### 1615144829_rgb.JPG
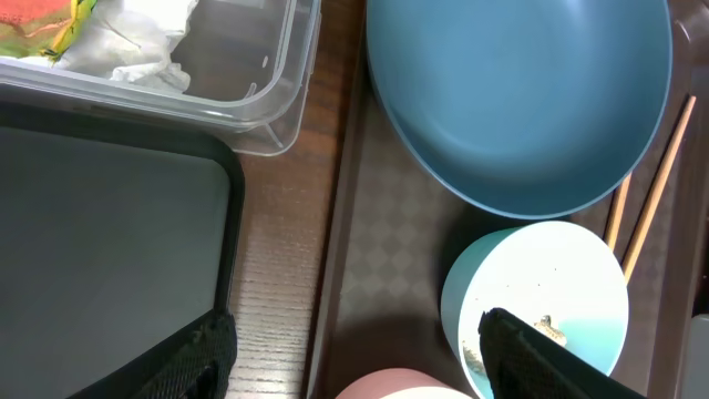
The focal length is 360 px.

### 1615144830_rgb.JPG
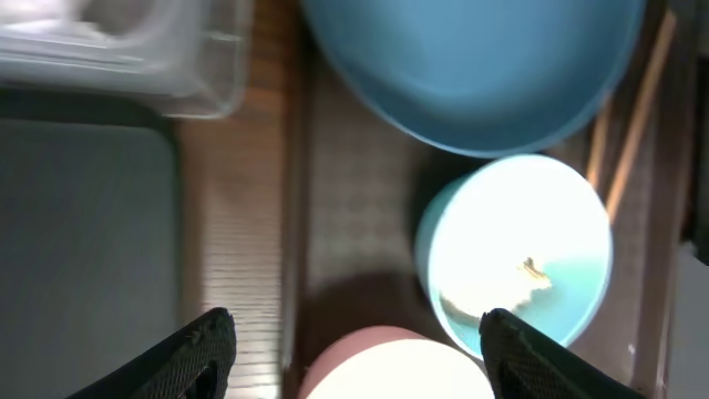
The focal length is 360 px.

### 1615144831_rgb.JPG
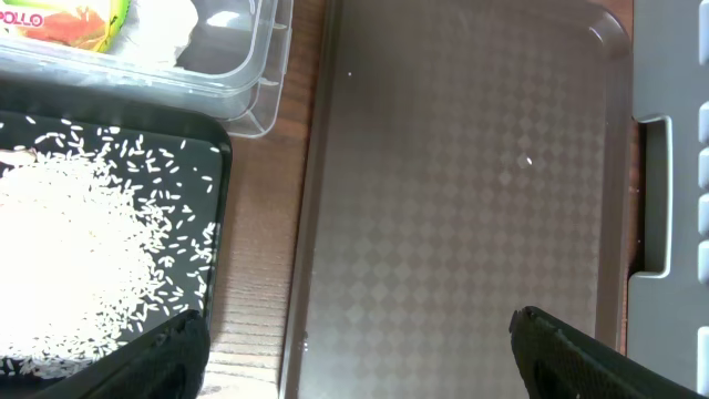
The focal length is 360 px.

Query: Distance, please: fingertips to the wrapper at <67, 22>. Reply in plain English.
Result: Roughly 10.2 inches.
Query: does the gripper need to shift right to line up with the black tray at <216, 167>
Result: no
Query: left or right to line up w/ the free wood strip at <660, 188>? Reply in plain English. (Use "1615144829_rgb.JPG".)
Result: Pretty sure it's right.
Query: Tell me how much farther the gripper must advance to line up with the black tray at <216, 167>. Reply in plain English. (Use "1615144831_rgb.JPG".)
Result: I'd say 6.8 inches.
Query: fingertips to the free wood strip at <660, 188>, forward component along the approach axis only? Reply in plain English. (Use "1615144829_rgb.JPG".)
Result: Close to 7.4 inches.
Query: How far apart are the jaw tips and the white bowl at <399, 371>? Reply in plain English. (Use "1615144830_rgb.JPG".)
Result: roughly 4.4 inches
